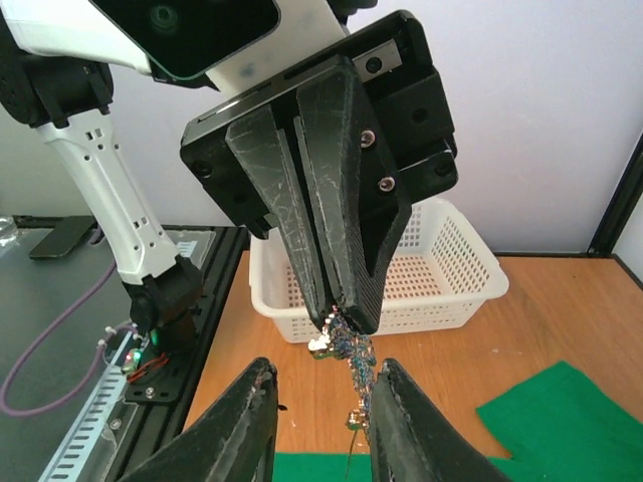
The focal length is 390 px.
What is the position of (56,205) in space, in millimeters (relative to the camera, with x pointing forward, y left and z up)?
(843, 573, 73)

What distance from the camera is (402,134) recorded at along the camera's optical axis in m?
0.153

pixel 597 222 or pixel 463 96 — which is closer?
pixel 463 96

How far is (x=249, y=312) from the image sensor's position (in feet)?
2.071

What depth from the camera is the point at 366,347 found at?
10.7 cm

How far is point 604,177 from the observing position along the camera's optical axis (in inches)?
28.33

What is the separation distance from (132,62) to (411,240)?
1.823 feet

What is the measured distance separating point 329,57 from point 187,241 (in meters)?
0.701

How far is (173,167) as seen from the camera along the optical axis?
757mm

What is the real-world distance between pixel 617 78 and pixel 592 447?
550mm

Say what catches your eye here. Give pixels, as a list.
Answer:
- white mesh basket (442, 272)

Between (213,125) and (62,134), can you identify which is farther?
(62,134)

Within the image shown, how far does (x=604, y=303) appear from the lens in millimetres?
635

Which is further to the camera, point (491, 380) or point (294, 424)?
point (491, 380)

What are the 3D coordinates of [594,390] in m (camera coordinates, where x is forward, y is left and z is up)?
(0.508, -0.357, -0.198)

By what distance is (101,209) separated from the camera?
431mm

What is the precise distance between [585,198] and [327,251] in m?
0.822

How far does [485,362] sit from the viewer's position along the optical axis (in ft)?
1.798
